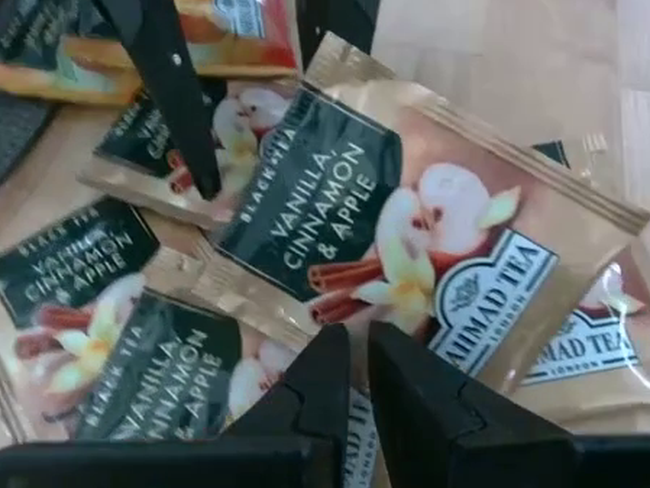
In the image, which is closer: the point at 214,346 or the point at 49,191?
the point at 214,346

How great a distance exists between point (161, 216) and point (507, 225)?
0.312 ft

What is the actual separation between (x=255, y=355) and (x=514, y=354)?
5.9cm

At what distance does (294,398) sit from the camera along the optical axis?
0.068 m

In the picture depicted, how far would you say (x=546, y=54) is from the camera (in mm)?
170

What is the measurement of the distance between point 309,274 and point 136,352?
48mm

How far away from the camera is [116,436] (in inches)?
4.16

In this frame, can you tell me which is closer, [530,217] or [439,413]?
[439,413]

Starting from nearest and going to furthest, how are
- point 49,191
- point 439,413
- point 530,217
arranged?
point 439,413
point 530,217
point 49,191

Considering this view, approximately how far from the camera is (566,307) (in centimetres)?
9.9

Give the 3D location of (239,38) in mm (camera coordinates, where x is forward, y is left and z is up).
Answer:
(162, 30, 71)

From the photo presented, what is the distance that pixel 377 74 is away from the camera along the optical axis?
0.104 m

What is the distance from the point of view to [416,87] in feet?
0.335

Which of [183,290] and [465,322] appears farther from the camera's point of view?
[183,290]

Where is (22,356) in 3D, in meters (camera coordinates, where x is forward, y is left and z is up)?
(0.116, 0.078, -0.029)

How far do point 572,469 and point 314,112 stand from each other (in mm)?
86

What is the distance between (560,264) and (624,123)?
3.44 inches

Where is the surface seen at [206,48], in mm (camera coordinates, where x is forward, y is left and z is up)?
(160, 41, 67)

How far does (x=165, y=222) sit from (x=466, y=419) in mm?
104

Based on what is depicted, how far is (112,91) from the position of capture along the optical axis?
15.6 cm

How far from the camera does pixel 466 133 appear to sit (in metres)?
0.100

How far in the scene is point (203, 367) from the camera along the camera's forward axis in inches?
4.43

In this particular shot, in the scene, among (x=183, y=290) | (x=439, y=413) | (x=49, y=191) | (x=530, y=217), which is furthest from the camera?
(x=49, y=191)
